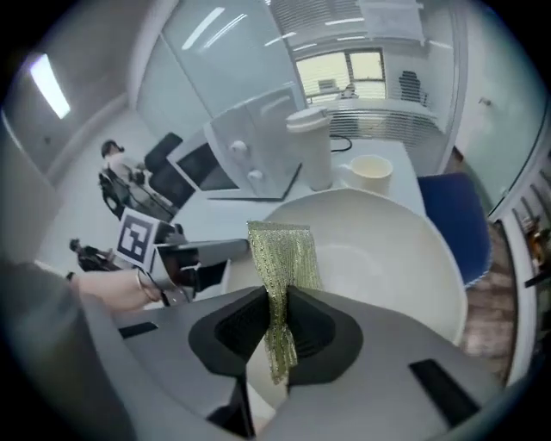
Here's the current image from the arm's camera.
(1) Find the depth of the scrubber near (278, 251).
Solution: approx. 4.3 inches
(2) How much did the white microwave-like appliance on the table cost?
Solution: I can't tell its price from the photo.
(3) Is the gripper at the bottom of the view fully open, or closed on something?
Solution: Closed on something
(4) the depth at point (226, 164)?
Solution: approx. 11.3 inches
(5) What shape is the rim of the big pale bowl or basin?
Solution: Its rim is rounded, like a circle or oval.
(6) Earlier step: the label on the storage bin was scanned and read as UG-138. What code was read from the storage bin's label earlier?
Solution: The code read from the label was UG-138.
(7) Give me the depth of point (228, 170).
Solution: approx. 12.0 inches
